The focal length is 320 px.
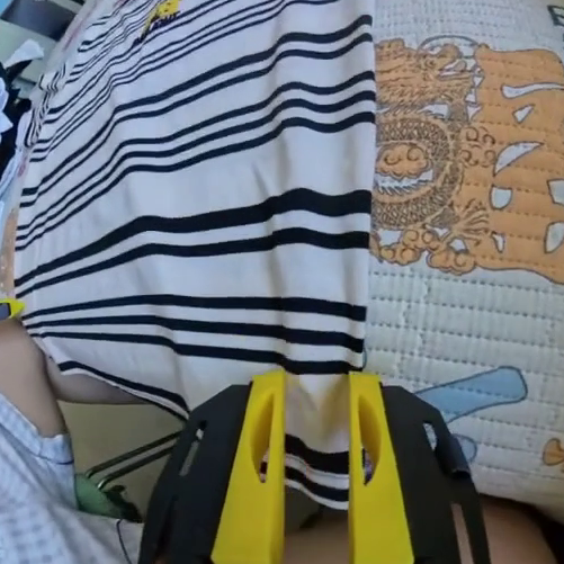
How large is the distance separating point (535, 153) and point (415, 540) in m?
0.169

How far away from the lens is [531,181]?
0.120m

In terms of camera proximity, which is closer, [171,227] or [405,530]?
[405,530]

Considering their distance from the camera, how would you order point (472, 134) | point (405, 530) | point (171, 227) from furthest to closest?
1. point (171, 227)
2. point (472, 134)
3. point (405, 530)

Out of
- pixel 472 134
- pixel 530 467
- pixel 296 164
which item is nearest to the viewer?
pixel 530 467

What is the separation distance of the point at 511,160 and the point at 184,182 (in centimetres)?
18.9

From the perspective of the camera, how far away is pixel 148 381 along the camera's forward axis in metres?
0.232

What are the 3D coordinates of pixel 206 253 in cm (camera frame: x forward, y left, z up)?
(19.2, 4.5, 1.8)

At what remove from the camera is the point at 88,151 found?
300 millimetres

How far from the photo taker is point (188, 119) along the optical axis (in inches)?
8.78

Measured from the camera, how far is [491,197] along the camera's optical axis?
128mm

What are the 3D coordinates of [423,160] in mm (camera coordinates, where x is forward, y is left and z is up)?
(145, -66, 63)

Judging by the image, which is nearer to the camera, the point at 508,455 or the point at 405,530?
the point at 405,530

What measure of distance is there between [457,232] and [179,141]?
192 millimetres

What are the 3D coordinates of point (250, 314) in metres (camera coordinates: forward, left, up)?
(0.174, 0.017, -0.017)

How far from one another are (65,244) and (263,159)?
0.244 metres

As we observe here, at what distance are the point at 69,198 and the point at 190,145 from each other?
19.0 cm

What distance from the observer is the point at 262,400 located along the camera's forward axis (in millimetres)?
96

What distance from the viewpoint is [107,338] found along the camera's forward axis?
0.251 metres

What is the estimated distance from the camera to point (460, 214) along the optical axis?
133mm

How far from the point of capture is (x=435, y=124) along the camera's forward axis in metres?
0.145

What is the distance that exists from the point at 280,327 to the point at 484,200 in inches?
4.62

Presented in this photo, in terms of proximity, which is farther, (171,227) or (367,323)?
(171,227)
